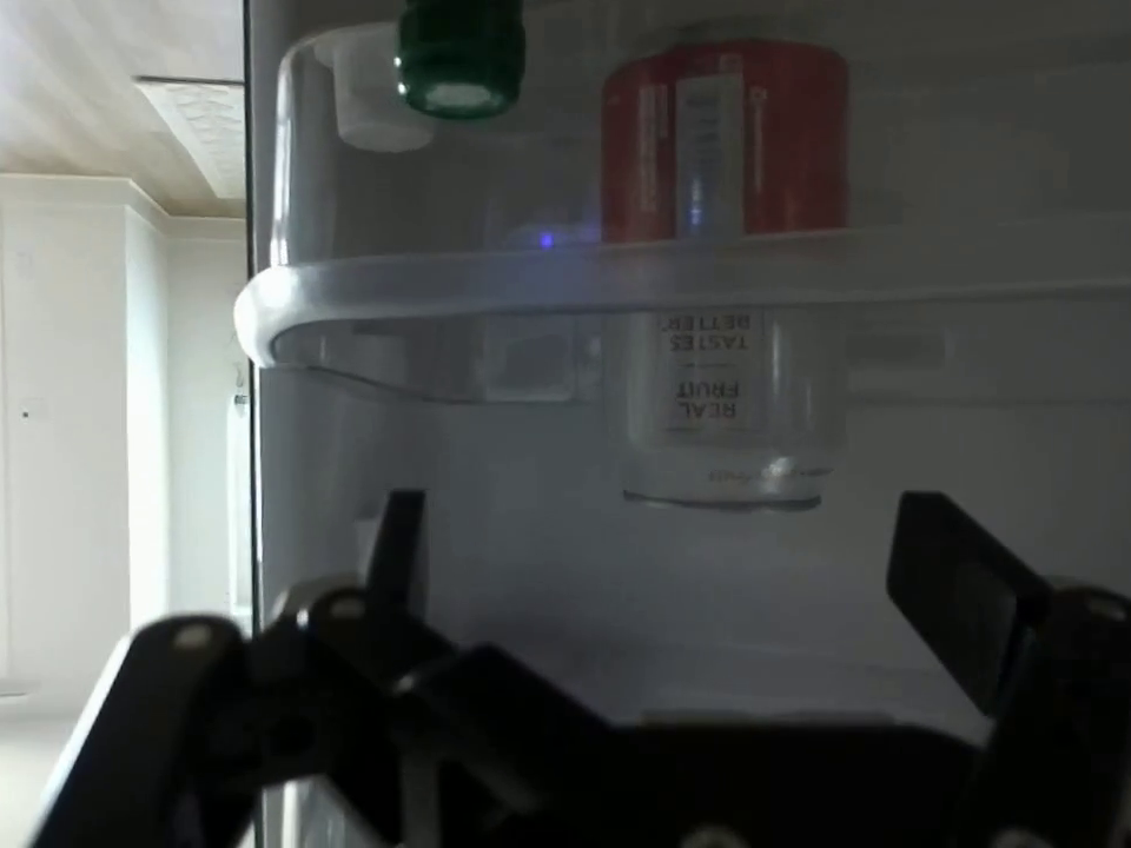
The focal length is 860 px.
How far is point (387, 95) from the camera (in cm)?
21.2
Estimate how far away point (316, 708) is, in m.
0.12
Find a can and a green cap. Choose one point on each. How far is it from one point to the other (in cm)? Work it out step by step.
Can: pixel (726, 104), depth ≈ 22.5 cm
Green cap: pixel (458, 60), depth ≈ 17.1 cm
Difference across the image ≈ 6.8 cm
Depth difference = 22.5 - 17.1 = 5.4 cm
Straight-line distance = sqrt(difference across the image^2 + depth difference^2) = sqrt(6.8^2 + 5.4^2) = 8.7 cm
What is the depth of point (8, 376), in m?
3.73
